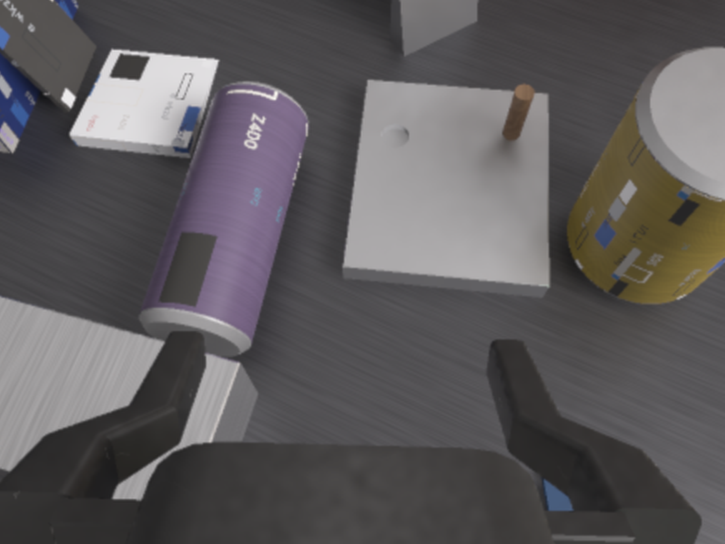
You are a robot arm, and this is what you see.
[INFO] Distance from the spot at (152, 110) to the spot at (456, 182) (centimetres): 18.1 cm
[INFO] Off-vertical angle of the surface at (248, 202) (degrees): 58°
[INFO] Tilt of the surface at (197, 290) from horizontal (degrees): 8°
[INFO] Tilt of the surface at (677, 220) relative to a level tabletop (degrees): 90°
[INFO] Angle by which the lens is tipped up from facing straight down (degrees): 24°
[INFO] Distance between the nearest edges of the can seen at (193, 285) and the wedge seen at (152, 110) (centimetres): 1.8 cm
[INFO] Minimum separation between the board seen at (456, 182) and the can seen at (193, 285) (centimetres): 2.9 cm
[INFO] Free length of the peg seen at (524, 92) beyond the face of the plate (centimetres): 3.5 cm
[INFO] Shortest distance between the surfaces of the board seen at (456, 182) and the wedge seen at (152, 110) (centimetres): 9.4 cm
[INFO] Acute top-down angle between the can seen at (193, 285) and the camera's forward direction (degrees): 11°
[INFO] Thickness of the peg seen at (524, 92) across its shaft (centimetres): 1.0 cm
